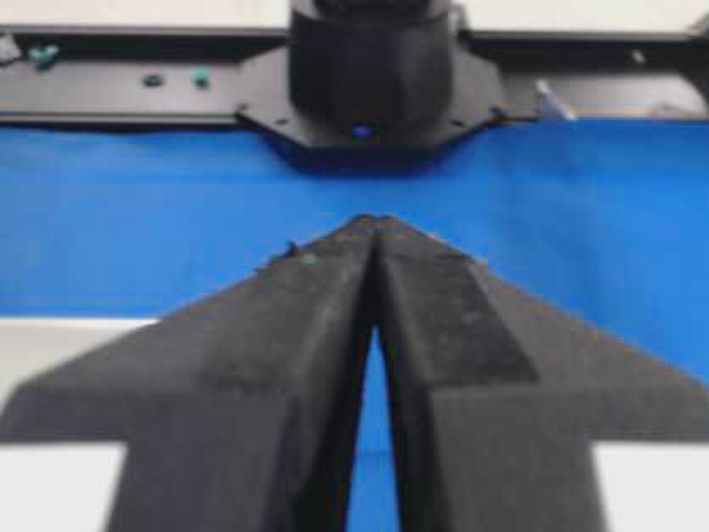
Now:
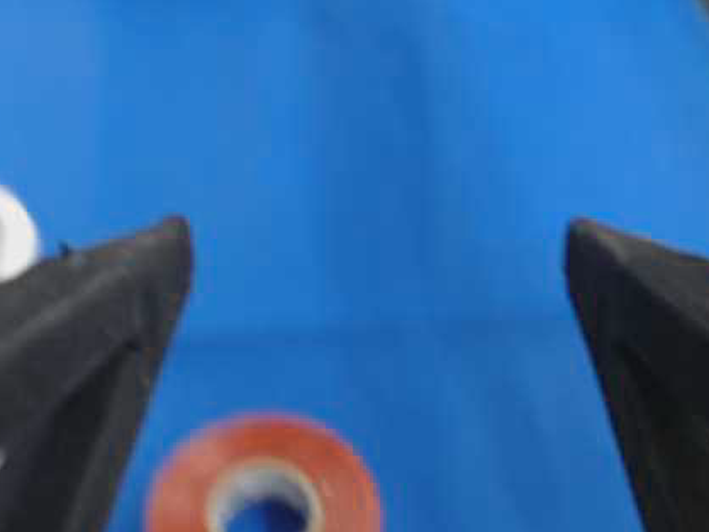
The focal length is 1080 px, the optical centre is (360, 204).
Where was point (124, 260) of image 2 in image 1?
on the gripper
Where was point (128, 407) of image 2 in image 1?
on the gripper
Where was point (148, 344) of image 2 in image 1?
on the gripper
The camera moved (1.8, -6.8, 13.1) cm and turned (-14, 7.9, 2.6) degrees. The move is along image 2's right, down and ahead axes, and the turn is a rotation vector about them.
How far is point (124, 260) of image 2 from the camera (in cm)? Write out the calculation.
Match in image 1: it moves with the camera, so can't triangulate
Depth by eye ≈ 13.9 cm
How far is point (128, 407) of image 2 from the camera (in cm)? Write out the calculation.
Match in image 1: it moves with the camera, so can't triangulate
Depth by eye ≈ 14.1 cm
